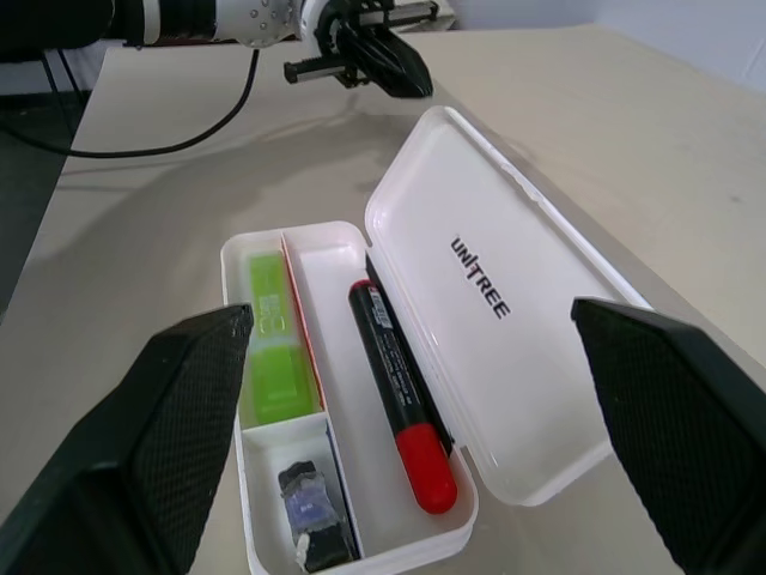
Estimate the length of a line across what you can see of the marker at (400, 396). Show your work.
Physical size ≈ 1.5 cm
Opposite edges: (383, 403), (416, 391)
Apparent size = √((416 - 383)² + (403 - 391)²) = 35 px
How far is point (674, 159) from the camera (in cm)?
46.8
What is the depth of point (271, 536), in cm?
17.2
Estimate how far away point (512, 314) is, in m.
0.190
